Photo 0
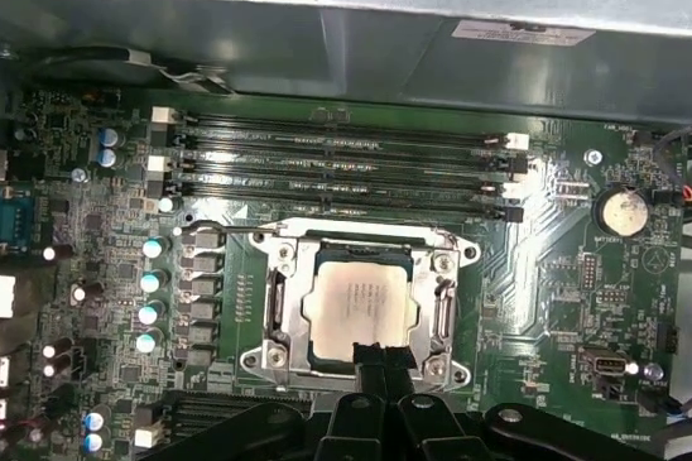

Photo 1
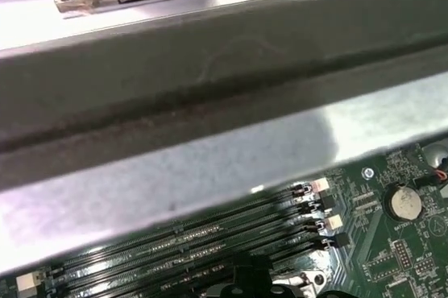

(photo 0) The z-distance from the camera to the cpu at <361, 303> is 0.217 m.
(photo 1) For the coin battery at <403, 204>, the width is 0.024 m.
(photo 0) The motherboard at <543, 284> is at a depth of 0.226 m.
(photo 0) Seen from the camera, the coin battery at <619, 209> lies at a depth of 0.220 m.
